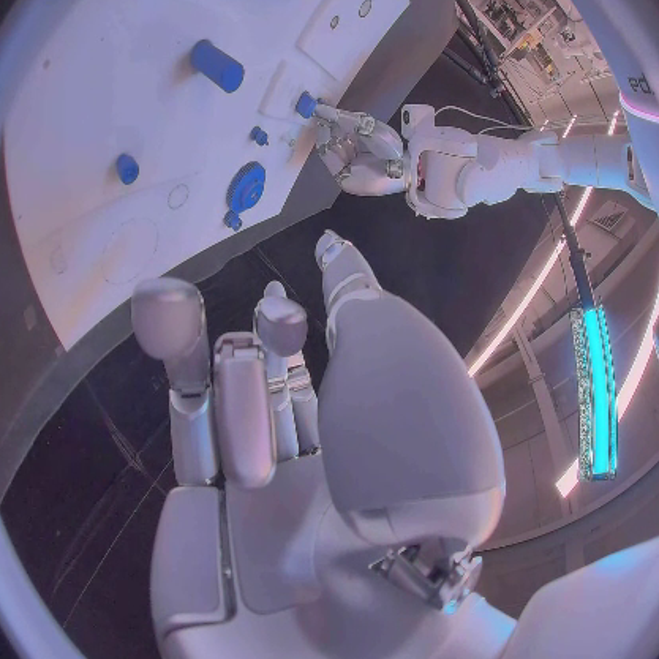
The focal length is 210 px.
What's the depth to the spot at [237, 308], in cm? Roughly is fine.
79 centimeters
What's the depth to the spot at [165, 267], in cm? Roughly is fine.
21 centimeters
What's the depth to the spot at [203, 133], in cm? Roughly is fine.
14 centimeters
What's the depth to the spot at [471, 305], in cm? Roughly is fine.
107 centimeters
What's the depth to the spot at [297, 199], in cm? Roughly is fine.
46 centimeters
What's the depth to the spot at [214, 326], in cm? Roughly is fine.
71 centimeters
